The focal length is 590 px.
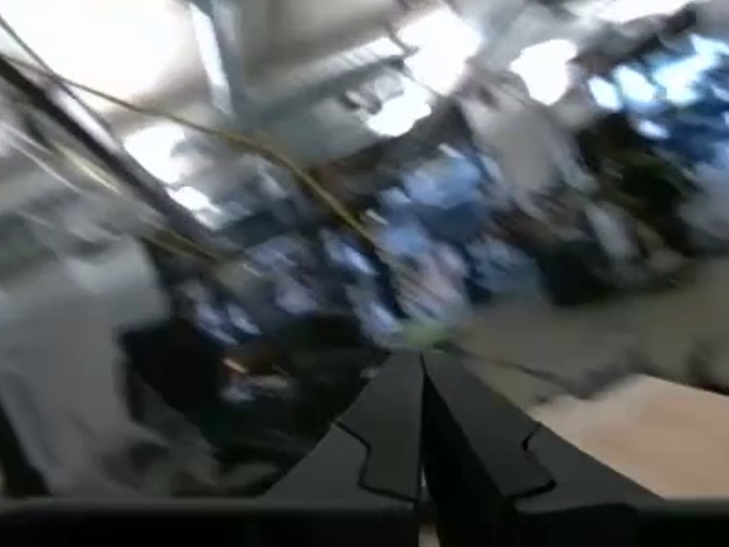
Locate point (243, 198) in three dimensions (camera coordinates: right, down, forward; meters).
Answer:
(-0.884, -0.549, 4.360)

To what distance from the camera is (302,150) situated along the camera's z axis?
15.291 ft

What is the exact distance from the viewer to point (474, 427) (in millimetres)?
75

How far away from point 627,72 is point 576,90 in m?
0.36

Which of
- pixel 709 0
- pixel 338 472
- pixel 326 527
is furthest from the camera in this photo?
pixel 709 0

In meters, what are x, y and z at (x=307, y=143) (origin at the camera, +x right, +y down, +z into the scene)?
(-0.445, -1.018, 4.663)

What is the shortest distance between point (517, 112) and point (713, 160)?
141.3cm

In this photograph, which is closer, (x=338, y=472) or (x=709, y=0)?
(x=338, y=472)

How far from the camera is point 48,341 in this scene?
166.66 inches

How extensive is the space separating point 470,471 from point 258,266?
4.34 metres

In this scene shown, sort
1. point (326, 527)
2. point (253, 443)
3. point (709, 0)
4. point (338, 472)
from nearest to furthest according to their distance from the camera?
point (326, 527)
point (338, 472)
point (253, 443)
point (709, 0)

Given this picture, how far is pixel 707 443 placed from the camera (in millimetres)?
440

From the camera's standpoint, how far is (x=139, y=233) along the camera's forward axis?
4329 millimetres

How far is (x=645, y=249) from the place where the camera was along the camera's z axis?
171.48 inches

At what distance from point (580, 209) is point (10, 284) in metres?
4.20

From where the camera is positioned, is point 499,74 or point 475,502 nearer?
point 475,502

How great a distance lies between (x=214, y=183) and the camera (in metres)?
4.38

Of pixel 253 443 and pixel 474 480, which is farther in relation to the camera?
pixel 253 443

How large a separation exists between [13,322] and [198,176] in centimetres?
166.5

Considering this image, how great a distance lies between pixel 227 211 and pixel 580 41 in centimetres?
287.0

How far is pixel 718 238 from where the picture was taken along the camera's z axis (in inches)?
165.00

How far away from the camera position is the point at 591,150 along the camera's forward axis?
439.9 centimetres

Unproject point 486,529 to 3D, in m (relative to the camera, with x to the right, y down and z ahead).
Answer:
(0.014, 0.029, 0.067)
